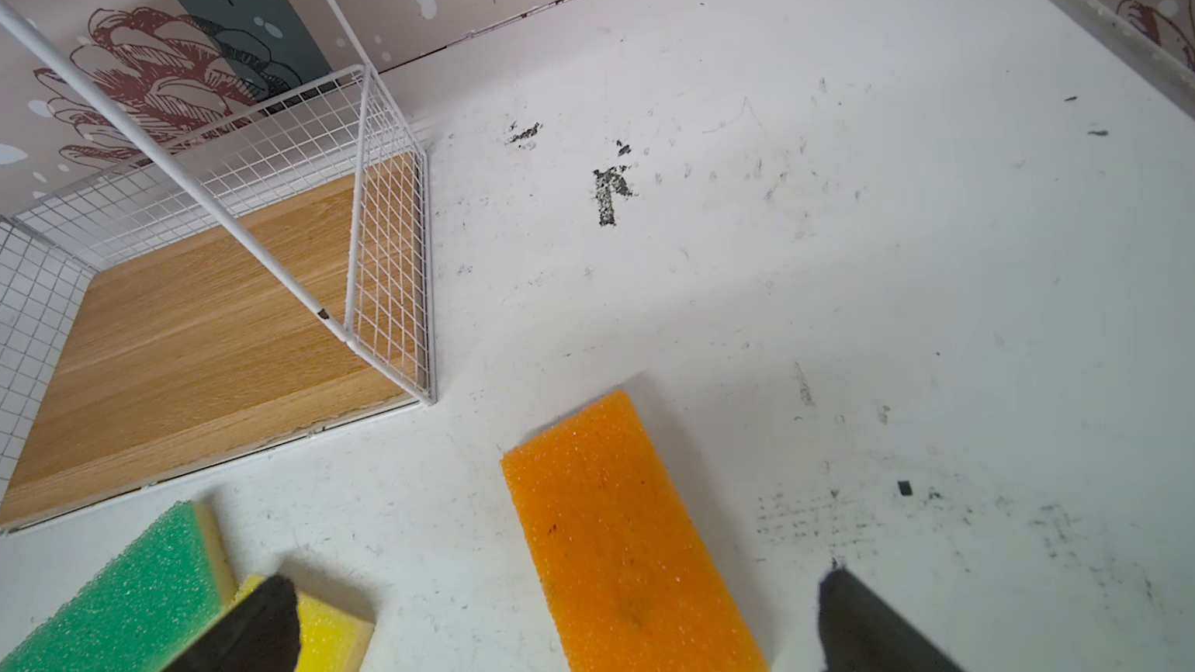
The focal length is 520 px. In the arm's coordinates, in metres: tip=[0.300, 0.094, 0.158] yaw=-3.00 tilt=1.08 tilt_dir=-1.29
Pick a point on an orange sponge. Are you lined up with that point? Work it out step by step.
Orange sponge: at (630, 573)
Going straight down, the gripper lands at: (643, 636)
Offset right in the image ≈ -0.003 m
Offset up in the image ≈ 0.021 m
Image right, in the arm's axes = (cos(yaw), sin(yaw)) = (cos(-3.00), sin(-3.00)) = (-0.990, -0.141)
Image up, in the arm's axes = (-sin(yaw), cos(yaw)) = (0.141, -0.990)
Move = offset right × image right + offset up × image up = -0.003 × (-0.990, -0.141) + 0.021 × (0.141, -0.990) = (0.006, -0.020) m
New position = tip + move = (0.300, 0.094) + (0.006, -0.020) = (0.306, 0.074) m
Length of the move = √(0.006² + (-0.020)²) = 0.021 m
Lined up (within 0.02 m)? 0.021 ≥ 0.02, so no
